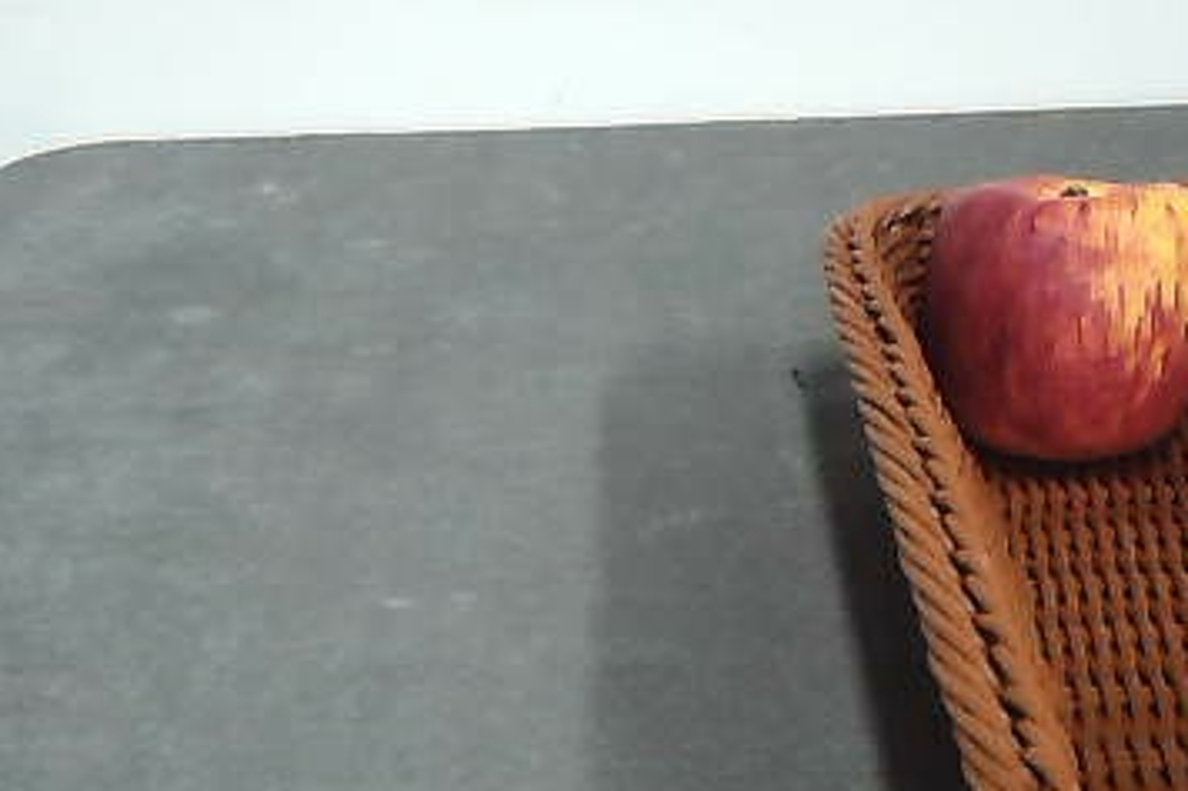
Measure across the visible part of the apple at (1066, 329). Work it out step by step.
Physical size ≈ 6.8 cm
Edges: (1066, 178), (1066, 458)
Size in pixels = 458 - 178 = 280 px
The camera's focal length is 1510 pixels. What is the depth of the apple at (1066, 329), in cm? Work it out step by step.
Distance = focal length · physical size / size in pixels = 1510 · 6.8 / 280 = 36.7 cm
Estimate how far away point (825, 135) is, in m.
0.684
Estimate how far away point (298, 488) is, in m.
0.429
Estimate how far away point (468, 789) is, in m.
0.316
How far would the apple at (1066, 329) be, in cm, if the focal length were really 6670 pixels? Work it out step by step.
Distance = focal length · physical size / size in pixels = 6670 · 6.8 / 280 = 162.0 cm
